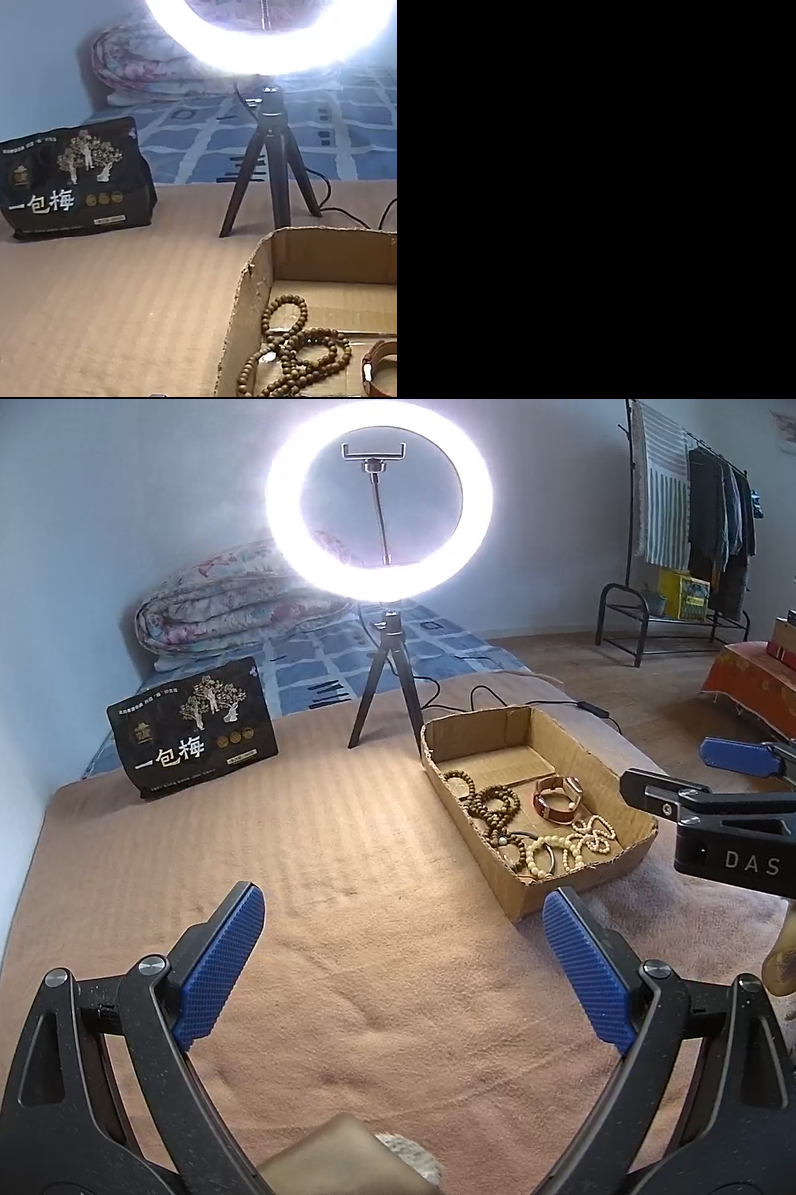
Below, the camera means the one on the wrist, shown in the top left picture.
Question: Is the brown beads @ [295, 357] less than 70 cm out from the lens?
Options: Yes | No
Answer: Yes

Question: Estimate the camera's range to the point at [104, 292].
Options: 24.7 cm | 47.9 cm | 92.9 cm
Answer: 47.9 cm

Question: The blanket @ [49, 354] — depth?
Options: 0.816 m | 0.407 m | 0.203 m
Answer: 0.407 m

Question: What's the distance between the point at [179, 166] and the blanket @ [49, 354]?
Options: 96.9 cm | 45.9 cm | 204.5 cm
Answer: 45.9 cm

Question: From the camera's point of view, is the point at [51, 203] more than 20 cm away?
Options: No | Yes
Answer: Yes

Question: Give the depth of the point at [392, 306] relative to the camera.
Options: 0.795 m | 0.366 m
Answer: 0.366 m

